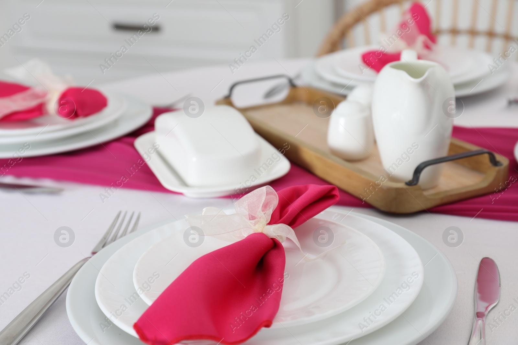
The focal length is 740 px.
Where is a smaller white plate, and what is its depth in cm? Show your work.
Location: (215, 190)
Opposite edges: (149, 165), (285, 173)
Span in the image = √((285 − 149)² + (173 − 165)²) = 136 px
Real span ≈ 13.7 cm
Depth = focal length × real span / span in the image = 740 × 13.7 / 136 = 74.5 cm
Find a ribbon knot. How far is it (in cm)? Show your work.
Location: (247, 220)
Opposite edges: (187, 215), (341, 244)
Span in the image = √((341 − 187)² + (244 − 215)²) = 157 px
Real span ≈ 12.2 cm
Depth = focal length × real span / span in the image = 740 × 12.2 / 157 = 57.5 cm
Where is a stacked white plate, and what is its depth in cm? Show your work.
Location: (449, 57)
Opposite edges: (303, 71), (509, 70)
Span in the image = √((509 − 303)² + (71 − 70)²) = 206 px
Real span ≈ 27.6 cm
Depth = focal length × real span / span in the image = 740 × 27.6 / 206 = 99.1 cm
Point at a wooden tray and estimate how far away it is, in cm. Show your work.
Location: (370, 169)
Opposite edges: (216, 103), (494, 190)
Span in the image = √((494 − 216)² + (190 − 103)²) = 291 px
Real span ≈ 29.3 cm
Depth = focal length × real span / span in the image = 740 × 29.3 / 291 = 74.5 cm
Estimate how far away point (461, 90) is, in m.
0.944
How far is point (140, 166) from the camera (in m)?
0.797
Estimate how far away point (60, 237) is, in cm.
66.3
